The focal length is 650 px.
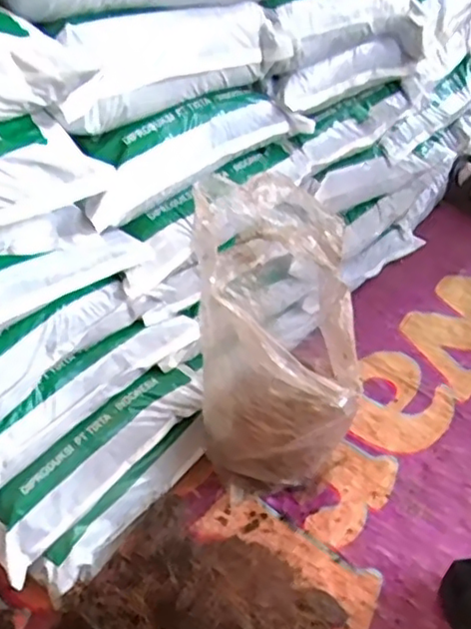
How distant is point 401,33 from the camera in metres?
0.962

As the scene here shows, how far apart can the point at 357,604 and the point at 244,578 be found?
0.134 meters

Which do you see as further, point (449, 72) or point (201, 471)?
point (449, 72)

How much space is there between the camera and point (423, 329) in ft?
3.406

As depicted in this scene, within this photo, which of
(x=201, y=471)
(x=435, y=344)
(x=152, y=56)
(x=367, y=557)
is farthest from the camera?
(x=435, y=344)

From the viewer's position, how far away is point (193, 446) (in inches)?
35.15

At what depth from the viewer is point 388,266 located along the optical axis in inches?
46.50

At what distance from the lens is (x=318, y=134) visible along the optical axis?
934 mm

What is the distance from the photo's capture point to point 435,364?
986mm

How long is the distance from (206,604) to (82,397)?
0.272m

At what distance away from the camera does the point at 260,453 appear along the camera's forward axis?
2.590 ft

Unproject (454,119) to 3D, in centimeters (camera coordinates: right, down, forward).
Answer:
(40.7, -36.2, 119.2)

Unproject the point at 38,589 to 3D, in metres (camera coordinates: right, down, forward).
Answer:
(-0.240, 0.335, 0.800)

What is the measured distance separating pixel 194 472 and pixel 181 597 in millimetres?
199

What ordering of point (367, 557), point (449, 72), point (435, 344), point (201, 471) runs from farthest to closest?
1. point (449, 72)
2. point (435, 344)
3. point (201, 471)
4. point (367, 557)

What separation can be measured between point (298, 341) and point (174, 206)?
0.971 ft

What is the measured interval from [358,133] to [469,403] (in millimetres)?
443

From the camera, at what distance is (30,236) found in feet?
2.255

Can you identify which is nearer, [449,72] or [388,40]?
[388,40]

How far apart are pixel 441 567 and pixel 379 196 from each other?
23.61 inches

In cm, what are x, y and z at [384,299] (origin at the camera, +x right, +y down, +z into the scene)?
(25.8, -2.7, 111.0)

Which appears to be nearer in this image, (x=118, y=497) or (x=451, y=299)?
(x=118, y=497)

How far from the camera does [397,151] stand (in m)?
1.093
